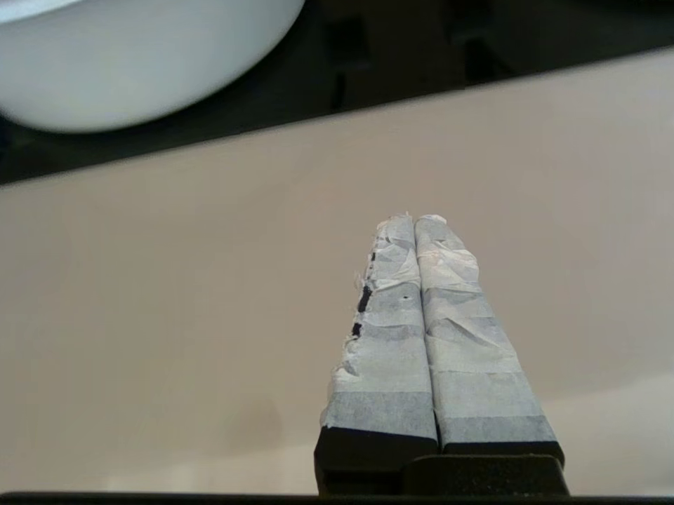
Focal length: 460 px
Distance from camera to the spot at pixel <149, 108>: does it exceed 50 centimetres? Reply YES or NO.

NO.

Where along the depth axis is the counter at <414, 159>, counting from the camera? Roughly is fine. Tell me briefly.

Roughly 32 centimetres.

please estimate depth for the spot at pixel <434, 50>
Roughly is fine. Tell me briefly.

38 centimetres or so.

Judging from the image, how far is the counter at <414, 159> from the spot at pixel <119, 231>? Roughly is fine. Tell me briefly.

21 centimetres

Where along the depth axis is the spot at pixel <594, 401>, counting from the camera? Roughly is fine. Tell me briefly.

22 centimetres from the camera.

The spot at pixel <362, 104> is how far from the camera? Roughly is fine. Tell me briefly.

It's roughly 36 centimetres from the lens.

